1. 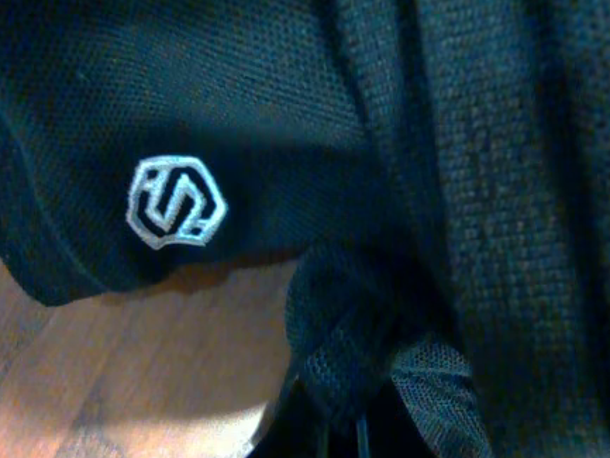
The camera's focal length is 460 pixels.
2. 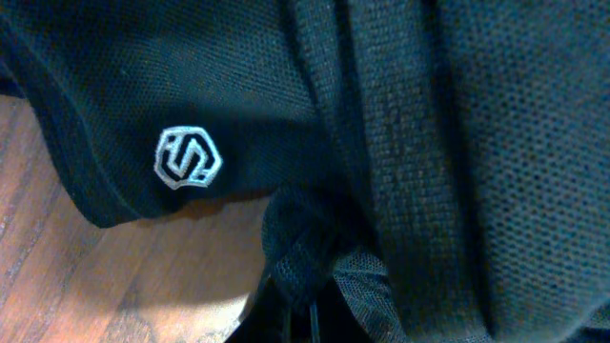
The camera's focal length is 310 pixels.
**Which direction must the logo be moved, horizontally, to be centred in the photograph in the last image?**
right

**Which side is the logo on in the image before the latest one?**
left

